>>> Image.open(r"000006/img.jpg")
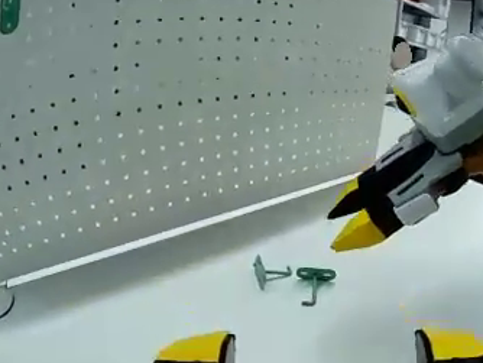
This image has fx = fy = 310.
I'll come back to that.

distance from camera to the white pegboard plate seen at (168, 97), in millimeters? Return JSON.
{"value_mm": 350}
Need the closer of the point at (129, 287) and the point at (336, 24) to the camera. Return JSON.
{"value": "point at (129, 287)"}
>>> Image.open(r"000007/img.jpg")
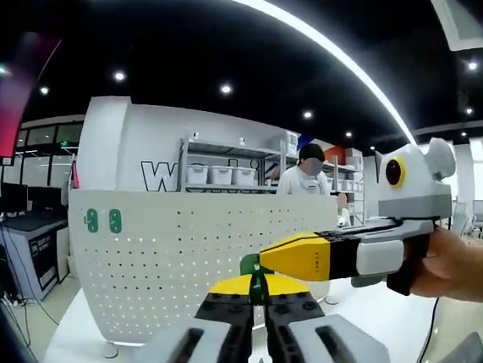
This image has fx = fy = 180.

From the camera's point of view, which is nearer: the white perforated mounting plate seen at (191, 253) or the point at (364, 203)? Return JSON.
{"value": "white perforated mounting plate seen at (191, 253)"}
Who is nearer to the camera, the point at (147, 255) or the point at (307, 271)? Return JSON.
{"value": "point at (307, 271)"}
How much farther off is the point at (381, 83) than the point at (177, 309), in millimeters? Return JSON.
{"value_mm": 1740}
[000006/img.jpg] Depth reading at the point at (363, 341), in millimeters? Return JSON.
{"value_mm": 243}
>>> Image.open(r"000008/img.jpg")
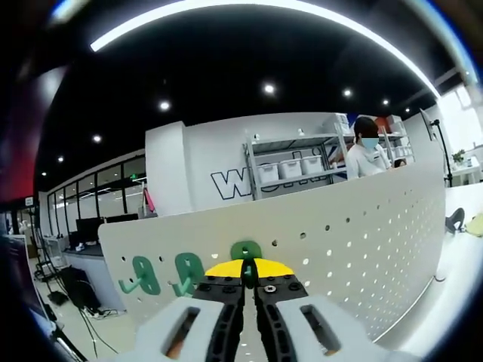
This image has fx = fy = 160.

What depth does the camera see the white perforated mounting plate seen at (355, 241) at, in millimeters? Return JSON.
{"value_mm": 129}
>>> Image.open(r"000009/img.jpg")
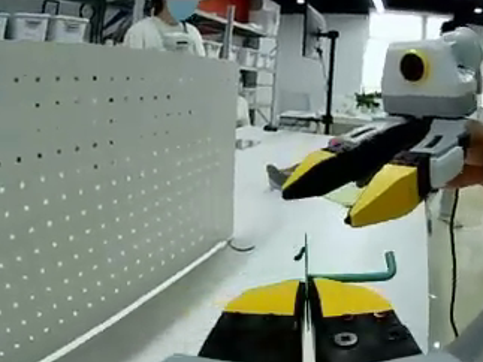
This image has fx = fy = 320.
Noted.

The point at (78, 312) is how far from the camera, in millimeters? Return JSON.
{"value_mm": 358}
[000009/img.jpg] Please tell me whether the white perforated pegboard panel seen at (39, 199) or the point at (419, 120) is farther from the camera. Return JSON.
{"value": "white perforated pegboard panel seen at (39, 199)"}
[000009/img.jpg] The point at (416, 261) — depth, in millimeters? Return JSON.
{"value_mm": 564}
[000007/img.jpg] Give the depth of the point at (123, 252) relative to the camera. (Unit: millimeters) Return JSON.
{"value_mm": 268}
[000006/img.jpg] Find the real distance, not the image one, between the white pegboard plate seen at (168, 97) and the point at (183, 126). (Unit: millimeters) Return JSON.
{"value_mm": 42}
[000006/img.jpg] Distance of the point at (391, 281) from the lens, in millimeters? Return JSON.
{"value_mm": 311}
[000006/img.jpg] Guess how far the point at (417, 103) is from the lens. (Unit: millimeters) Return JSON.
{"value_mm": 188}
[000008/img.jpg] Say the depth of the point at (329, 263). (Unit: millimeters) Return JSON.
{"value_mm": 126}
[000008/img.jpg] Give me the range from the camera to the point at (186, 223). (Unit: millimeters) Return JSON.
{"value_mm": 123}
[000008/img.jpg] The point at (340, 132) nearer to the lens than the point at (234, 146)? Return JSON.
{"value": true}
